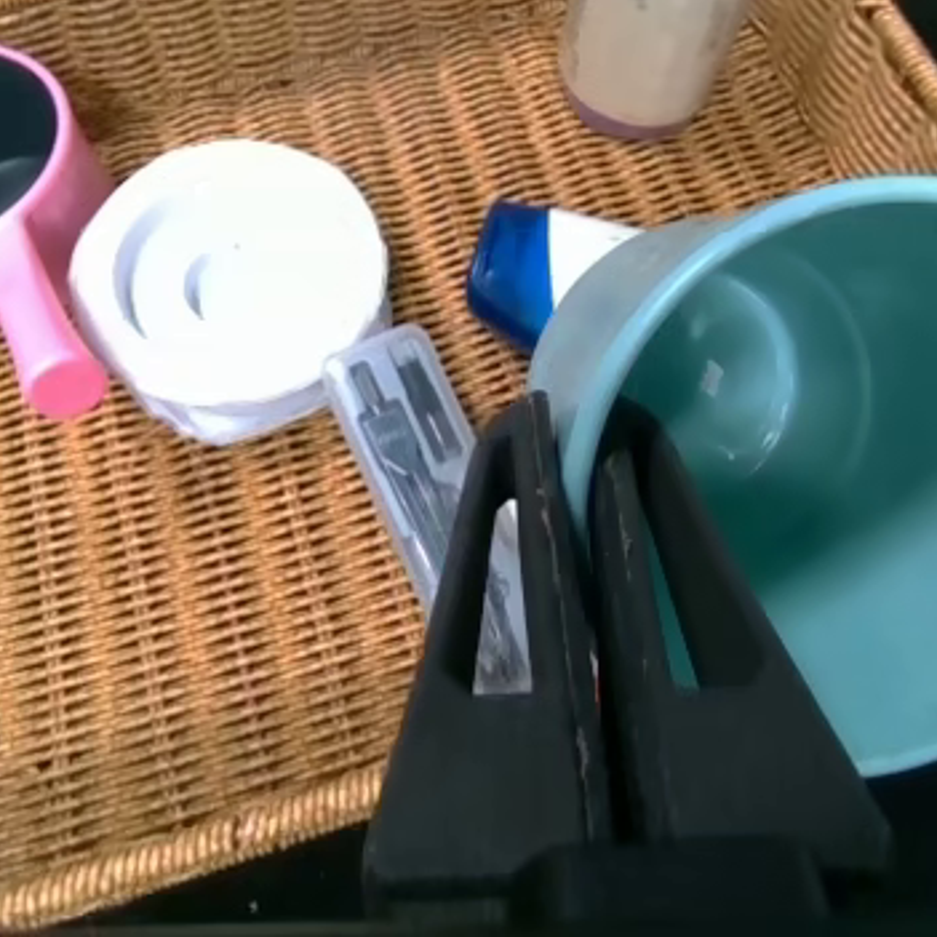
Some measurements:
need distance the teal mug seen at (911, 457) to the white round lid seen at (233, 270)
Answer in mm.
225mm
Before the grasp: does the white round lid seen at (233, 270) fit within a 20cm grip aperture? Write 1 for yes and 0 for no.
1
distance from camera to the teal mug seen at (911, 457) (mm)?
161mm
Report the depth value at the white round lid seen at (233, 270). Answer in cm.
29.6cm
